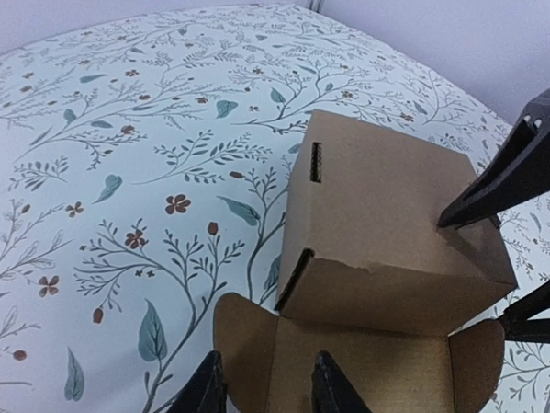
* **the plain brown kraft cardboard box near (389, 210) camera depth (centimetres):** 13.2
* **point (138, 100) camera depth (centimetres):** 26.0
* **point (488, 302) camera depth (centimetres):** 12.7
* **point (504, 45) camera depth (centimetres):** 41.6
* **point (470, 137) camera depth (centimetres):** 34.6
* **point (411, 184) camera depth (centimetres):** 14.7
